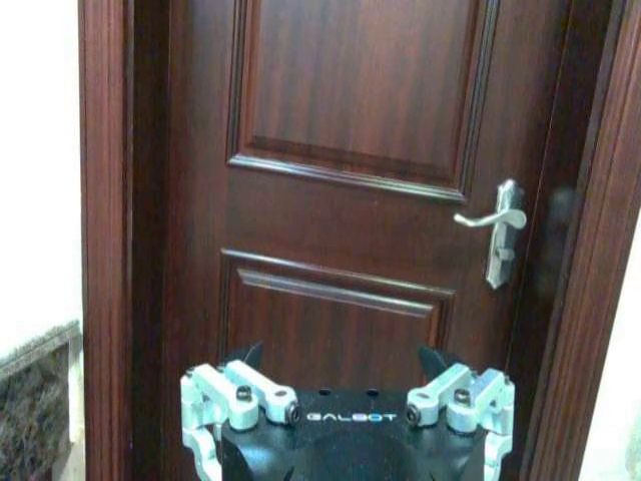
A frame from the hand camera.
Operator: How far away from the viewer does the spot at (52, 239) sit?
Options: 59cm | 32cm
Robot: 59cm
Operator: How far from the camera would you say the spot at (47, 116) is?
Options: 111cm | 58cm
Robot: 58cm
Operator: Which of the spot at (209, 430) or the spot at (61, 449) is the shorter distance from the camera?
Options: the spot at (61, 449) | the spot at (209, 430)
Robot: the spot at (209, 430)
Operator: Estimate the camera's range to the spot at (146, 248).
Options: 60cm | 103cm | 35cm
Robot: 60cm
